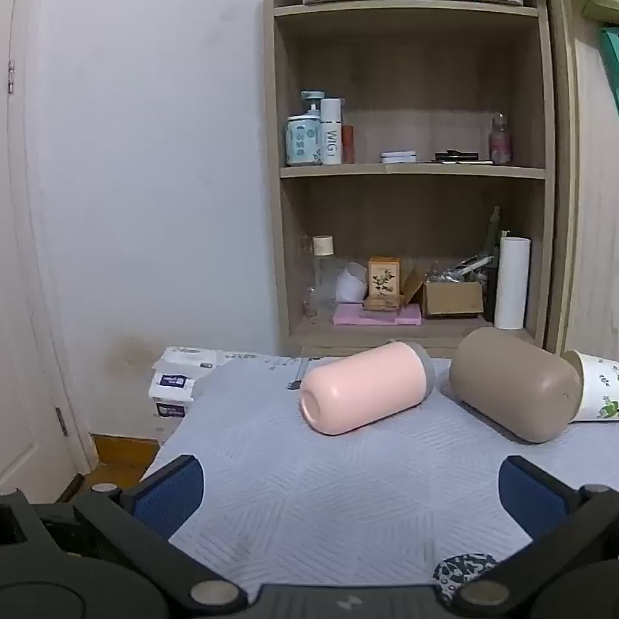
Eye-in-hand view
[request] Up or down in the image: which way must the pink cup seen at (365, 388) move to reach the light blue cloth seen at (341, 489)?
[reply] down
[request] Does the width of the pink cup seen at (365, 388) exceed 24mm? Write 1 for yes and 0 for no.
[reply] 1
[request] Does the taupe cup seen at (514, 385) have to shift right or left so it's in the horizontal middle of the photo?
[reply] left
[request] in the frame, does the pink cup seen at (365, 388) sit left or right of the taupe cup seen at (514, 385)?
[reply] left
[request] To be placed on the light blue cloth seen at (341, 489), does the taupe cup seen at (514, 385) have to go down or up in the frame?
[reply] down
